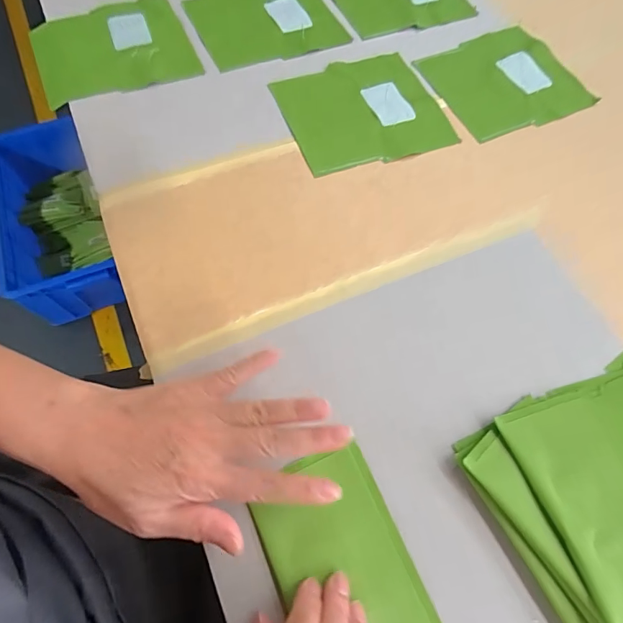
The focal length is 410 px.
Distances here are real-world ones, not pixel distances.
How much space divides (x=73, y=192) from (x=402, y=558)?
4.172 feet

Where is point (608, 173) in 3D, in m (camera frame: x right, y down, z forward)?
(0.301, -0.140, 0.417)

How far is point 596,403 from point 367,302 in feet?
0.637

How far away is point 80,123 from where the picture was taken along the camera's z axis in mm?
416

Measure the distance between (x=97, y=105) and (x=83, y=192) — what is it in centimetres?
88.3

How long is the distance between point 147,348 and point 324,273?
6.29 inches

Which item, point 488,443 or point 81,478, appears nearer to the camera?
point 81,478

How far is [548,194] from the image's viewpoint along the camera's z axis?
0.405m

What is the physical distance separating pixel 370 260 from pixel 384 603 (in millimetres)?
256

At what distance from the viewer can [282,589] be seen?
0.259 metres

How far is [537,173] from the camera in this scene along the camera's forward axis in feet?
1.366

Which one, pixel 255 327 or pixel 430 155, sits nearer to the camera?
pixel 255 327

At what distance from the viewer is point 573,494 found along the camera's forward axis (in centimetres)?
28.7

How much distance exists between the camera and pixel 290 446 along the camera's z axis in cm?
26.2

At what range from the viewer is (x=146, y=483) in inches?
9.36

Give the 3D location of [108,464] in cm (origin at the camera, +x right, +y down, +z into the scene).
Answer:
(-11.8, 8.9, 23.9)

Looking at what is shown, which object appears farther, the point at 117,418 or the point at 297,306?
the point at 297,306

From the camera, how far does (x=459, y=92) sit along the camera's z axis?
0.461 m

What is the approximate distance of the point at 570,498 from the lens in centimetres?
28.6

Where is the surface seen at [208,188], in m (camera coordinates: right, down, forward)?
(-0.099, -0.117, 0.392)

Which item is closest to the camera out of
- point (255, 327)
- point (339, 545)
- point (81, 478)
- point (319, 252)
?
point (81, 478)

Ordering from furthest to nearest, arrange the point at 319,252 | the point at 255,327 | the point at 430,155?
the point at 430,155
the point at 319,252
the point at 255,327

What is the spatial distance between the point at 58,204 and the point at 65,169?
141 millimetres
